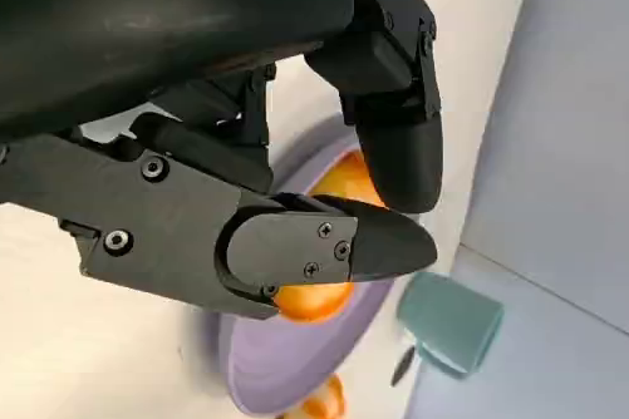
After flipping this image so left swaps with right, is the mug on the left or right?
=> left
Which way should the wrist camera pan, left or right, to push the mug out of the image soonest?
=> left
